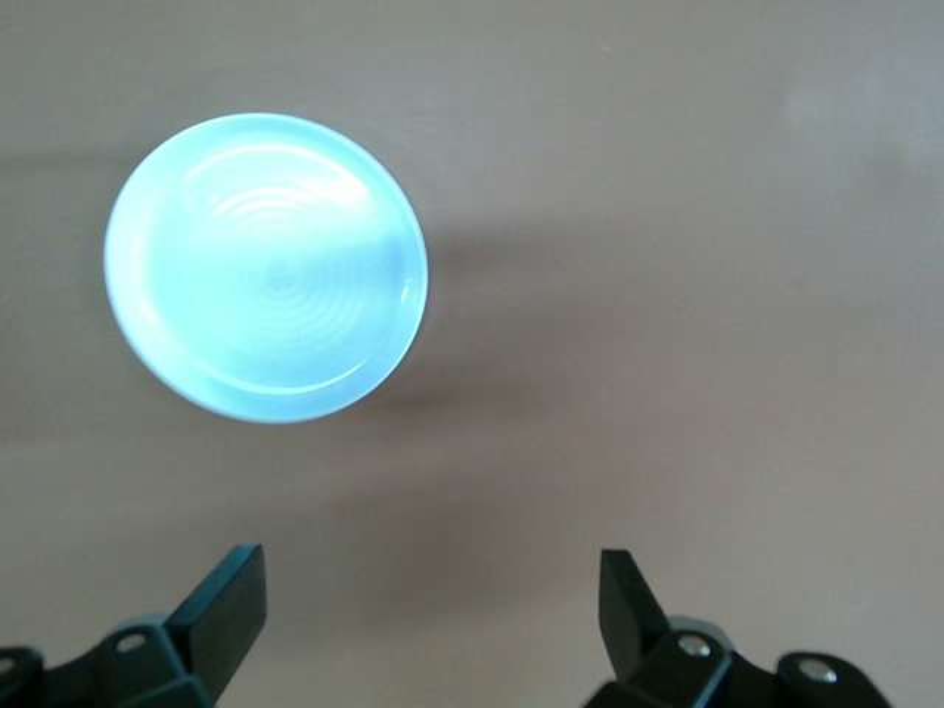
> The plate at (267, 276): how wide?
about 19.3 centimeters
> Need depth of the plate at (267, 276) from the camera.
about 36.2 centimeters
